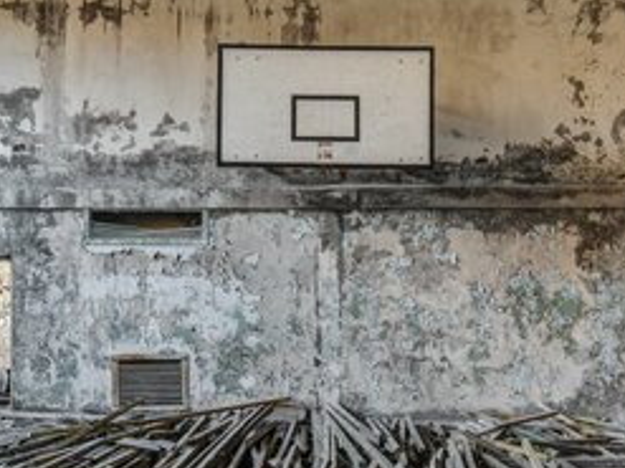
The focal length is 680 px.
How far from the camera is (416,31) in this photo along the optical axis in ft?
24.3

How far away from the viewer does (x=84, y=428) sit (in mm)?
5299

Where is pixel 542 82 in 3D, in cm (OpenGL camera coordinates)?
(244, 156, -732)

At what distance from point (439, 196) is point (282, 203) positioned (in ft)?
5.28

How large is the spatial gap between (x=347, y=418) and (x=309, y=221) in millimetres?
2181

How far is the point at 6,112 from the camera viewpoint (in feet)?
24.1

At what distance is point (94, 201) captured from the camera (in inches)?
280

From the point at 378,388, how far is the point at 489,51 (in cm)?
372

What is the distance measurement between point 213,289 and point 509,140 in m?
3.46

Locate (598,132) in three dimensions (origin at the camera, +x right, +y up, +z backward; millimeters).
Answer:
(3017, 1030, -7220)

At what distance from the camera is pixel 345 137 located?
6756mm

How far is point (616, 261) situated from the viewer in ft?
22.7

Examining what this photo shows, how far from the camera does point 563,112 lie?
7253mm

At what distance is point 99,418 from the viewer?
237 inches

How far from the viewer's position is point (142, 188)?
7.13 m

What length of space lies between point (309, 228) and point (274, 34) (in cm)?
211

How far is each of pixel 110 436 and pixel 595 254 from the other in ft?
16.5

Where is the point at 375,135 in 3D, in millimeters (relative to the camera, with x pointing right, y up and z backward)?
(627, 928, -6756)
